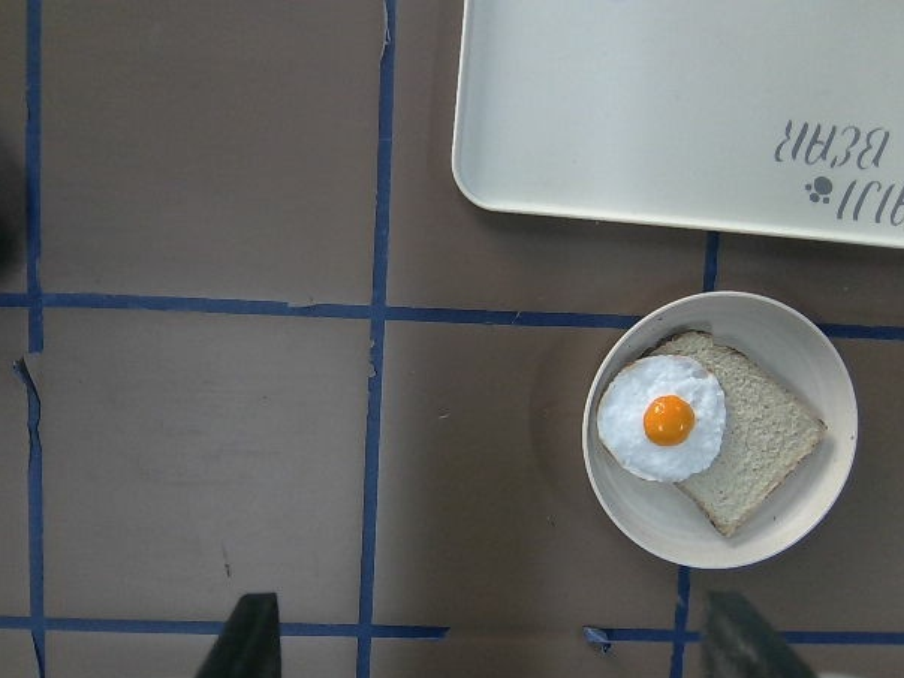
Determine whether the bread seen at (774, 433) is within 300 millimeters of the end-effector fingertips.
no
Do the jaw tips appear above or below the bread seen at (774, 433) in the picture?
below
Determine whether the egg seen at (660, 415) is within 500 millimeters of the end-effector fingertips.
yes
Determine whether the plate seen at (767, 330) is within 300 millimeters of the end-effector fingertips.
no
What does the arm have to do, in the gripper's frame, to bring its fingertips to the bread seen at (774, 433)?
right 236 millimeters; down 30 millimeters; forward 337 millimeters
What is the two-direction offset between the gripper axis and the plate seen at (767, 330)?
right 229 millimeters; up 44 millimeters
